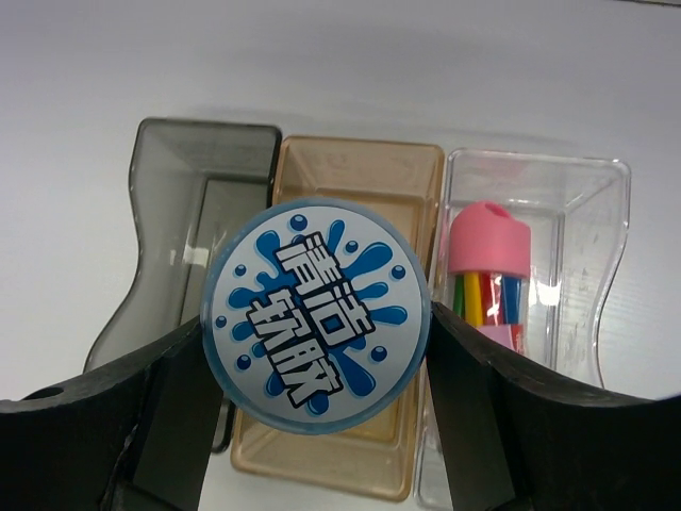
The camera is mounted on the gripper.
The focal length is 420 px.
Please estimate how far the surface at <446, 183> lies from the surface at <349, 375>.
0.121 m

Please estimate how far the surface at <133, 95> lies from the surface at <250, 254>.
0.261 m

Please estimate how far the surface at <106, 44> lies from the surface at <31, 98>.
0.071 m

How far off is the surface at <349, 375> from whoever took this picture?
0.107 m

The surface at <133, 95> and the surface at <250, 254>: which one is nearer to the camera?
the surface at <250, 254>

0.2 m: is the surface at <110, 217> farther than that from the camera? Answer yes or no.
yes

Which one is more distant from the lens: the surface at <446, 183> or the surface at <31, 98>?
the surface at <31, 98>

